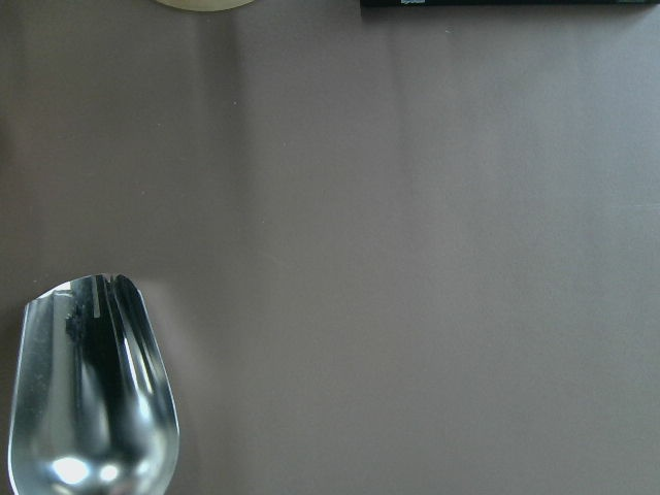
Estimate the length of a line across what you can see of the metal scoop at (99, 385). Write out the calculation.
Physical size: about 8.7 cm
Endpoints: (15, 385), (168, 385)
Size in the image = 168 - 15 = 153 px
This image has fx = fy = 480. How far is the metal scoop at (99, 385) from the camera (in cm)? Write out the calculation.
Depth = focal length * physical size / size in the image = 480 * 8.7 / 153 = 27.3 cm
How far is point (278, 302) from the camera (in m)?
0.310
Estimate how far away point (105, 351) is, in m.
0.286
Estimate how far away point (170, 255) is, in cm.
30.7
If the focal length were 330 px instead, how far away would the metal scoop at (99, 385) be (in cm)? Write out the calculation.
Depth = focal length * physical size / size in the image = 330 * 8.7 / 153 = 18.8 cm
